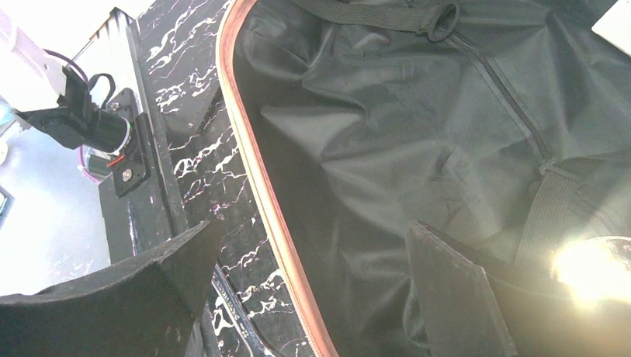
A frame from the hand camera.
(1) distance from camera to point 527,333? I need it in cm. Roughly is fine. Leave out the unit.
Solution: 6
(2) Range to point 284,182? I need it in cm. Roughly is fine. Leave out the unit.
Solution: 30
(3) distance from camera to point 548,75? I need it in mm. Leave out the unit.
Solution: 273
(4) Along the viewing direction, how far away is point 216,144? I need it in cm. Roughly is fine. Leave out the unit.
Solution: 46
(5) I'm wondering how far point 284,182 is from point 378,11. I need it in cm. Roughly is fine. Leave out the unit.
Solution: 22
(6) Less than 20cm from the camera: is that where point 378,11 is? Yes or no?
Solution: no
